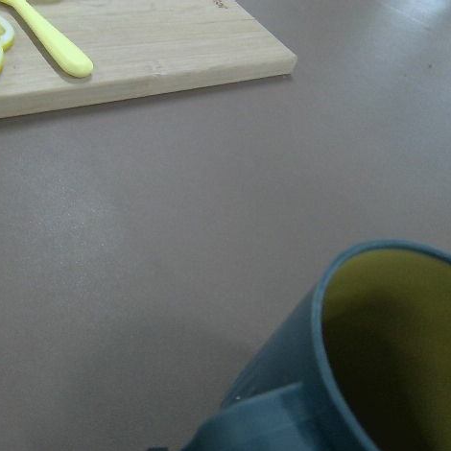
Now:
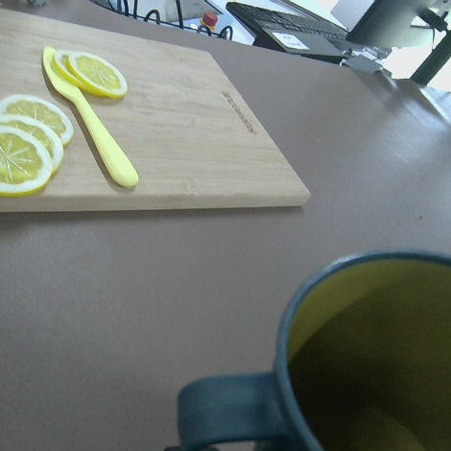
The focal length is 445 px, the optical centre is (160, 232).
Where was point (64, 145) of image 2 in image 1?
[5, 46]
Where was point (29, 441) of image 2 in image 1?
[8, 337]
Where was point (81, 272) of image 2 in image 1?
[45, 170]
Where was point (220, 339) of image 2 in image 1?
[211, 213]
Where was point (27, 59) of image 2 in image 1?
out of view
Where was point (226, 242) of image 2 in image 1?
[208, 120]
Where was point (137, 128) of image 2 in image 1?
[88, 20]
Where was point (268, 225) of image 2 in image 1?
[253, 97]
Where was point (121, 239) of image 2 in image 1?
[87, 134]
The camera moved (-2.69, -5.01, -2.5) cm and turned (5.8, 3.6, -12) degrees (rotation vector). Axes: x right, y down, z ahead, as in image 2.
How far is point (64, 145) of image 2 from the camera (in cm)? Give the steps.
In image 1: (5, 46)
Lens distortion: small
With the camera's turn undone = (5, 46) rotated by (-5.8, -3.6, 12) degrees = (17, 63)
Parallax in y = 63 − 145 = -82 px
Pixels from centre = 63 − 232 = -169 px
Depth = (focal length × move down − pixels from centre × move ahead) ÷ parallax = (445 × (-5.01) − (-169) × (-2.5)) ÷ (-82) = (-2229.45 − 422.5) ÷ (-82) = -2651.95 ÷ (-82) = 32.3 cm
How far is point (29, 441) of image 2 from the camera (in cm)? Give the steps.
In image 1: (8, 337)
Lens distortion: small
With the camera's turn undone = (8, 337) rotated by (-5.8, -3.6, 12) degrees = (-53, 350)
Parallax in y = 350 − 441 = -91 px
Pixels from centre = 350 − 232 = 118 px
Depth = (focal length × move down − pixels from centre × move ahead) ÷ parallax = (445 × (-5.01) − 118 × (-2.5)) ÷ (-91) = (-2229.45 − (-295)) ÷ (-91) = -1934.45 ÷ (-91) = 21.3 cm
